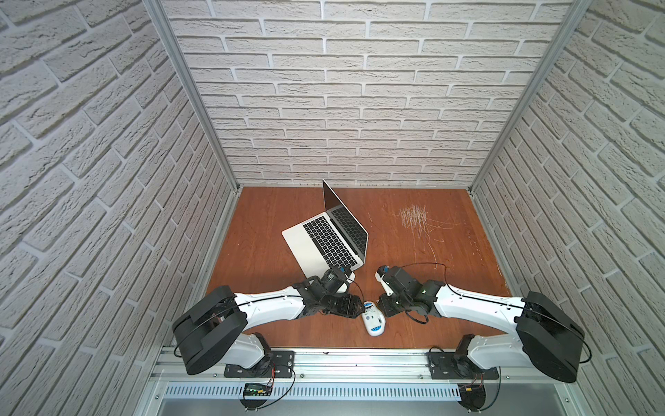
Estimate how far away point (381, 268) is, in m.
0.81
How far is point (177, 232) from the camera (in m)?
0.83
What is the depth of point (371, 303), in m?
0.85
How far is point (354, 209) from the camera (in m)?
1.15
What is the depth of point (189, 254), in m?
0.91
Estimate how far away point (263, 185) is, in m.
1.25
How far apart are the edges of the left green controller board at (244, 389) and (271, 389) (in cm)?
8.3
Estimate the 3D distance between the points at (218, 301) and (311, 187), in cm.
82.4
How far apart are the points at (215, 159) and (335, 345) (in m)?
0.89
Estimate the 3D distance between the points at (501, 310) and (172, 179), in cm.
95.8
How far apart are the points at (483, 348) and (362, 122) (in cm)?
83.6
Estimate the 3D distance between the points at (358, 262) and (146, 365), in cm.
71.2
